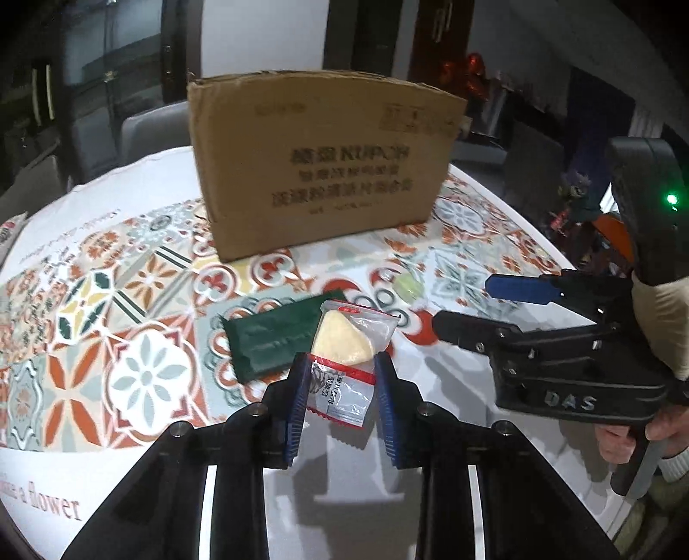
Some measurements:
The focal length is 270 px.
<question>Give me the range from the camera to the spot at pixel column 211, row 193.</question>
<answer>6.4 in</answer>
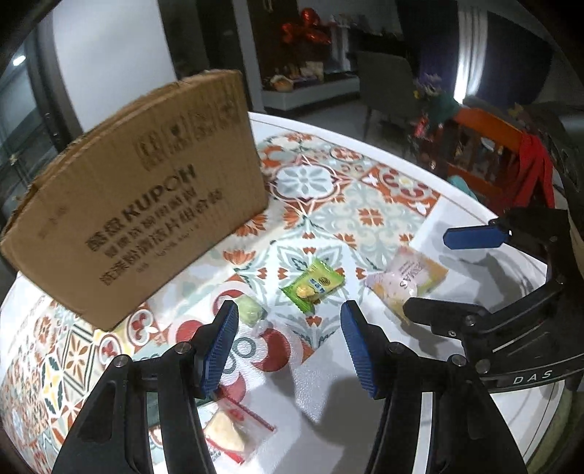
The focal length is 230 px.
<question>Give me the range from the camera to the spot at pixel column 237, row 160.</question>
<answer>7.1 in</answer>
